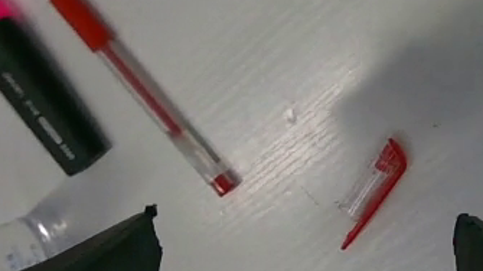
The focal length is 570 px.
### How far apart sideways are the gripper tips and the thin red pen at (75,10), and in what direction? (in m)
Left: 0.103m

### How far past the fingertips, in the pointing direction, is the thin red pen at (75,10)? (in m)
0.121m

